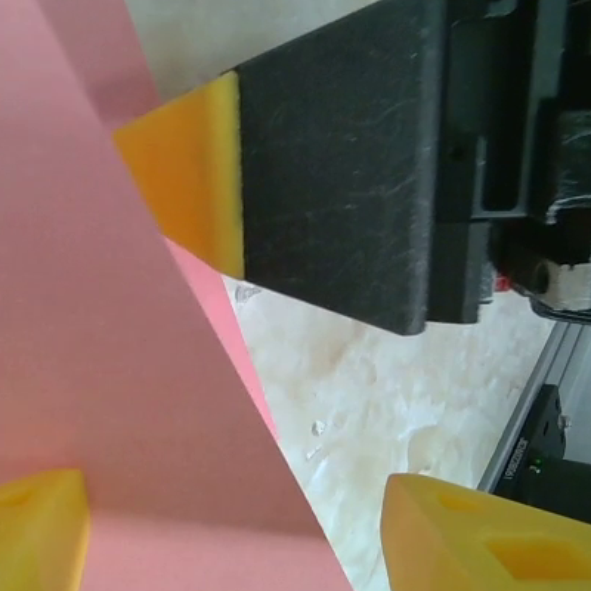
Question: What forward advance puts the fingertips level with the pink paper located at (12,216)?
Answer: 1.1 cm

Question: how far sideways is the pink paper located at (12,216) from the tool tip
A. left: 3.3 cm
B. right: 3.3 cm
Answer: A. left: 3.3 cm

Question: What is the vertical displacement of the pink paper located at (12,216) from the gripper axis in the end effector's frame?
A. down: 4.4 cm
B. up: 4.4 cm
Answer: B. up: 4.4 cm

